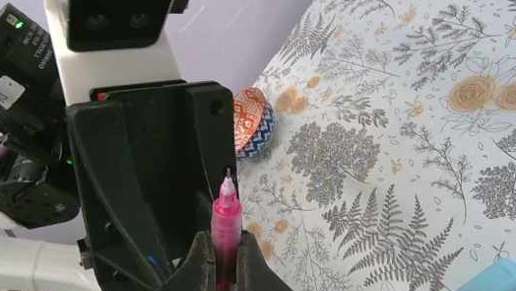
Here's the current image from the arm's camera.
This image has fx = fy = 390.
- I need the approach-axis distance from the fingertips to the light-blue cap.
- 0.045 metres
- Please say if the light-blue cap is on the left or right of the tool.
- right
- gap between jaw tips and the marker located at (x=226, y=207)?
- 0.032 metres
